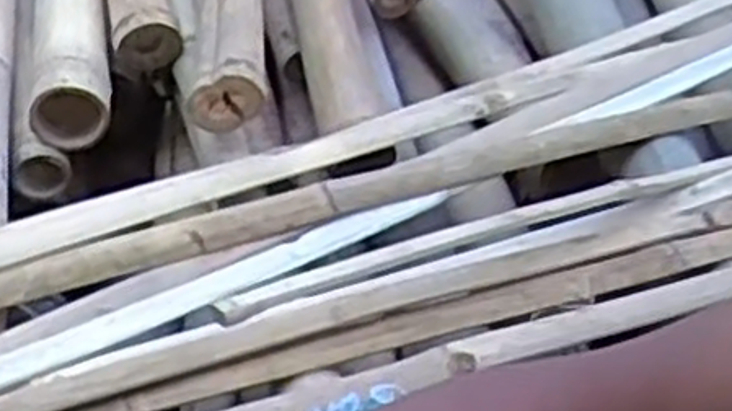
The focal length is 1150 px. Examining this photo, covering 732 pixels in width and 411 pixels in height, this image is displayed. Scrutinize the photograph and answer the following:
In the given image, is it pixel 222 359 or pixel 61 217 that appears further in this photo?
pixel 61 217

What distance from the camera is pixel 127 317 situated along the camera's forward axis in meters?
0.832

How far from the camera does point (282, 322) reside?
2.670 feet

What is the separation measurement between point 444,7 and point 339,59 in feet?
0.905

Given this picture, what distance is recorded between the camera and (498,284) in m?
0.872

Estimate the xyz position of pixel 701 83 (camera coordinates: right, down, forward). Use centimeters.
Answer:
(30.5, -11.1, 106.7)

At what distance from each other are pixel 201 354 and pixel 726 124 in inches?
20.59

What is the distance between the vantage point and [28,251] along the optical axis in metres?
0.859

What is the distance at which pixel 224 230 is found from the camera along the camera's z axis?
892mm

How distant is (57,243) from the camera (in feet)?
2.851

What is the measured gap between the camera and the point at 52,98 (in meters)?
1.019

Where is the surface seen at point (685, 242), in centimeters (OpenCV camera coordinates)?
(24.7, 2.8, 90.7)

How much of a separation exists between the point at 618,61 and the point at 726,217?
8.60 inches

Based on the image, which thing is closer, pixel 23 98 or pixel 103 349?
pixel 103 349

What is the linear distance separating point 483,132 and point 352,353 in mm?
264

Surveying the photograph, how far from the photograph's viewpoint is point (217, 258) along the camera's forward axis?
2.879ft

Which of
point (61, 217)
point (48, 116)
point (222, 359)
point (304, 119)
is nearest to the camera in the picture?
point (222, 359)

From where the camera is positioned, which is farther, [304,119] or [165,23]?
[304,119]

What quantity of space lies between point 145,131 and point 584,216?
55.1 cm

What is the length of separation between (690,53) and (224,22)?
444 mm

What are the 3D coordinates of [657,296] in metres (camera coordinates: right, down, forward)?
(0.216, 0.067, 0.870)

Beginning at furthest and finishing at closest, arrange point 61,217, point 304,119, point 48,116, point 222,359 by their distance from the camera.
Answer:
point 304,119, point 48,116, point 61,217, point 222,359

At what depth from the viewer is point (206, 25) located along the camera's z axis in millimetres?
1018
